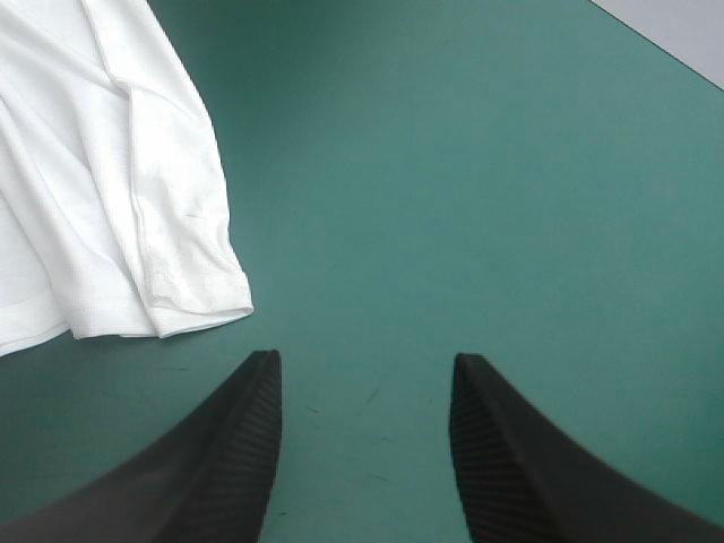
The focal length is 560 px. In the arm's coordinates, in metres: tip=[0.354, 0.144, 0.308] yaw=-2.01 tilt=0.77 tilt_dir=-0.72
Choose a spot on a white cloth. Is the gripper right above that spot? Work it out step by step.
White cloth: pixel (117, 248)
Going straight down, the gripper lands at: (258, 435)
Gap right in the image ≈ -0.091 m
Gap up in the image ≈ 0.101 m
Image right, in the arm's axes = (cos(yaw), sin(yaw)) = (cos(-2.01), sin(-2.01)) = (-0.425, -0.905)
Image up, in the arm's axes = (-sin(yaw), cos(yaw)) = (0.905, -0.425)
Move = gap right × image right + gap up × image up = -0.091 × (-0.425, -0.905) + 0.101 × (0.905, -0.425) = (0.130, 0.039) m
New position = tip + move = (0.354, 0.144) + (0.130, 0.039) = (0.484, 0.183) m
Length of the move = √(0.130² + 0.039²) = 0.136 m
Lined up (within 0.02 m)? 0.136 ≥ 0.02, so no
